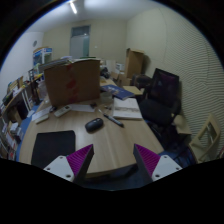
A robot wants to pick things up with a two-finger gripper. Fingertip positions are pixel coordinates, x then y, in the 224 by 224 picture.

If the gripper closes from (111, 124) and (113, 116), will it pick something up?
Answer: No

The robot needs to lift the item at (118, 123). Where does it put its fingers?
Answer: [[111, 124], [124, 122]]

